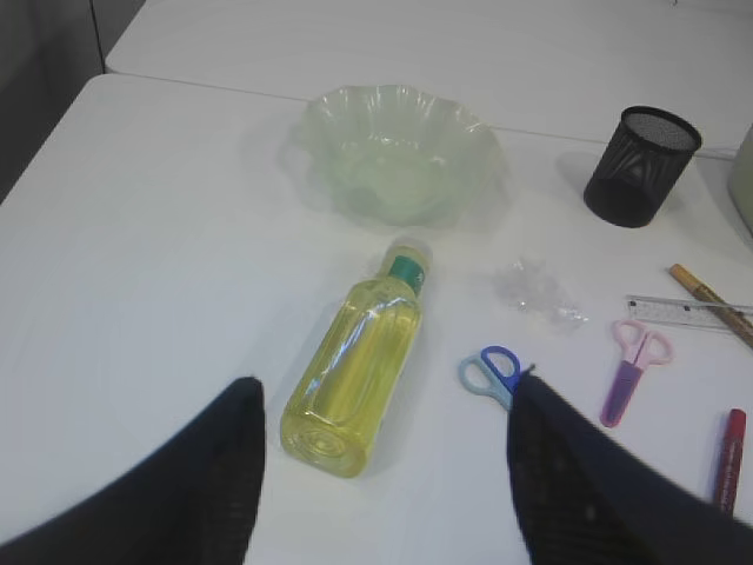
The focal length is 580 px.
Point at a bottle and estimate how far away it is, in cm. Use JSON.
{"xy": [331, 423], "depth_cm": 35.4}
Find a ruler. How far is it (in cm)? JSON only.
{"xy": [647, 308], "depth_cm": 54.0}
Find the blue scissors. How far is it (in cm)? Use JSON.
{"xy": [502, 385], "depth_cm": 45.6}
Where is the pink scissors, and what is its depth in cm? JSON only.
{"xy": [639, 350], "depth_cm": 50.2}
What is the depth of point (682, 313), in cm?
54.2
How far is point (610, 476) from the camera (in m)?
0.082
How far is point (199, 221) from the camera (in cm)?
54.0
